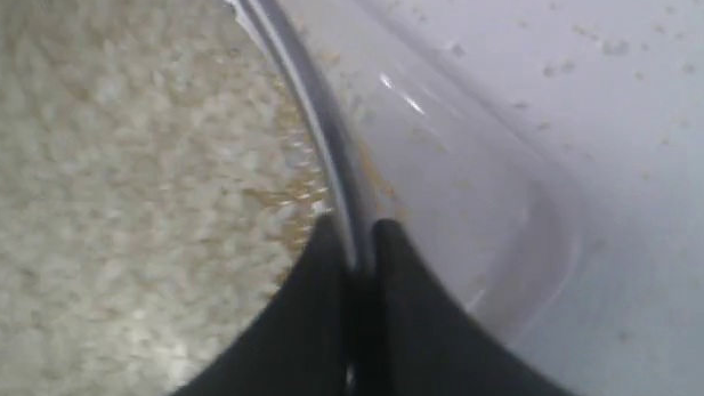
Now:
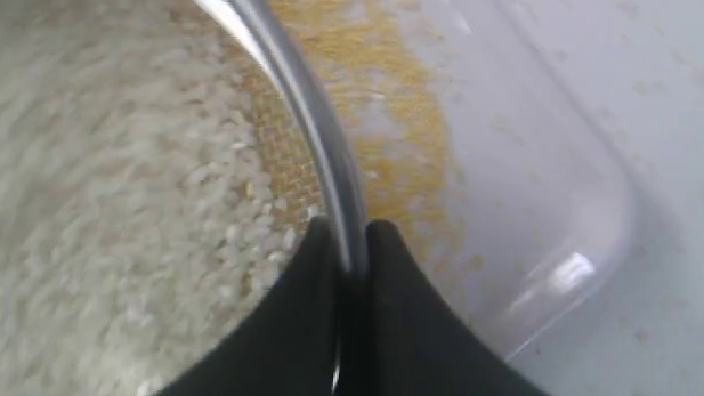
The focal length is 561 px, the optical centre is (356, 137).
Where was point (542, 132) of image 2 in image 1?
[452, 149]
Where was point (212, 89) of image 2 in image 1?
[71, 181]
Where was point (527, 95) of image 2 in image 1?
[429, 115]
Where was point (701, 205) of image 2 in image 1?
[630, 195]
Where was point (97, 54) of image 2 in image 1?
out of view
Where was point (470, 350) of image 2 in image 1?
on the gripper
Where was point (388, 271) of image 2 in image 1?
on the gripper
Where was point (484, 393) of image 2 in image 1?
on the gripper
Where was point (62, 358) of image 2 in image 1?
out of view
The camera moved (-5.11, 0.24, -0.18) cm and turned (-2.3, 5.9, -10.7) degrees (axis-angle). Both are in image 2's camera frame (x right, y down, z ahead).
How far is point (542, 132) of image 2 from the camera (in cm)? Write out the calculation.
Match in image 1: (452, 149)
Lens distortion: small
Without the rotation = (452, 149) rotated by (2.3, -5.9, 10.7) degrees = (392, 139)
Parallax in x = 392 - 542 = -150 px
Pixels from centre = 392 - 356 = 36 px
Depth = (focal length · move right - pixels from centre · move ahead) / parallax = (561 · (-5.11) - 36 · (-0.18)) / (-150) = (-2866.71 - (-6.48)) / (-150) = -2860.23 / (-150) = 19.1 cm
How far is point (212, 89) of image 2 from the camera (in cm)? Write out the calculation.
Match in image 1: (71, 181)
Lens distortion: small
Without the rotation = (71, 181) rotated by (2.3, -5.9, 10.7) degrees = (-7, 98)
Parallax in x = -7 - 212 = -219 px
Pixels from centre = -7 - 356 = -363 px
Depth = (focal length · move right - pixels from centre · move ahead) / parallax = (561 · (-5.11) - (-363) · (-0.18)) / (-219) = (-2866.71 - 65.34) / (-219) = -2932.05 / (-219) = 13.4 cm
